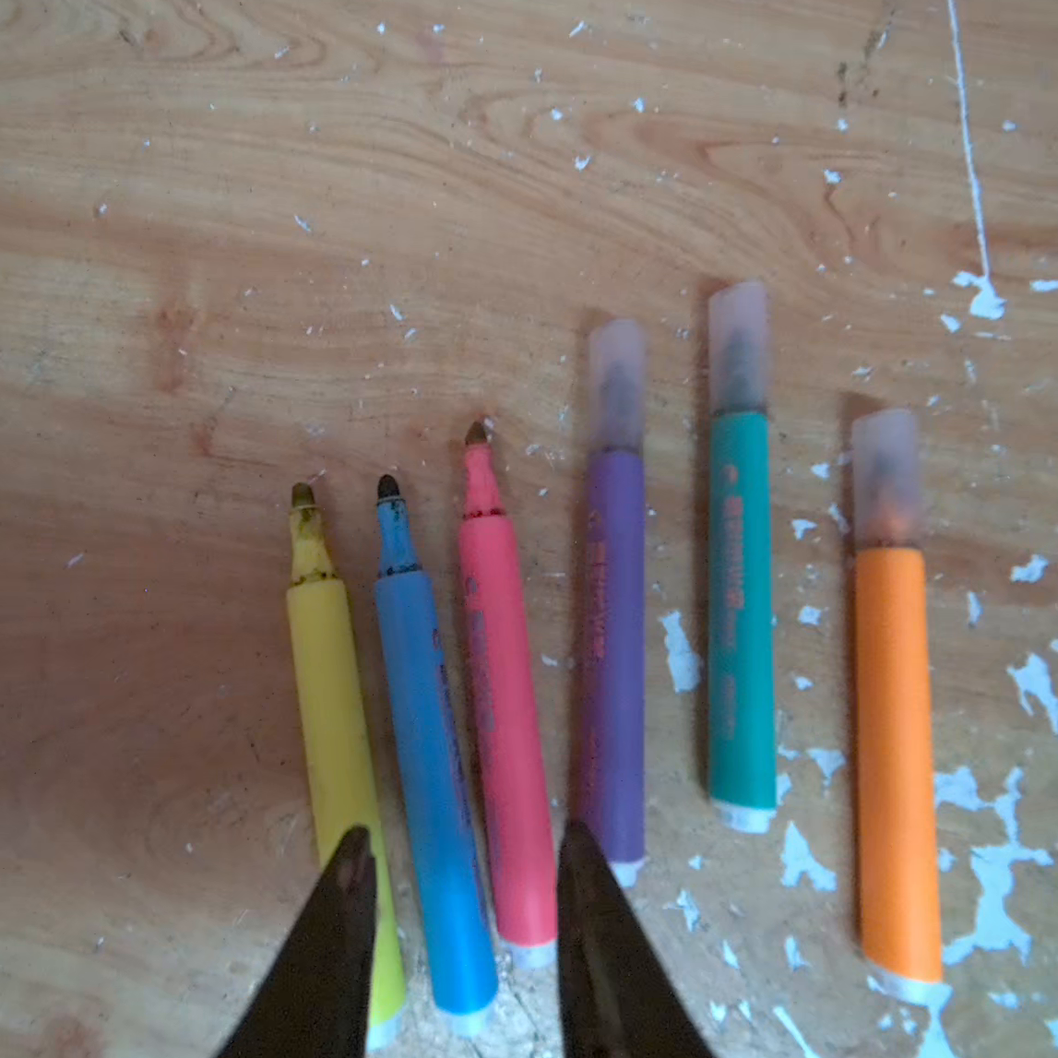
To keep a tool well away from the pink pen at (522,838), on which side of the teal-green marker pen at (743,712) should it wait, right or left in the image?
right
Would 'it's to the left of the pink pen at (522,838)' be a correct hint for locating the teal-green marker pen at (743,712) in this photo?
no
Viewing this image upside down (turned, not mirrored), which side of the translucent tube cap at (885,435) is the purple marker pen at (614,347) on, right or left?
right
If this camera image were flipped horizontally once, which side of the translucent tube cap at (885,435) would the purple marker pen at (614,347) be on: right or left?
right
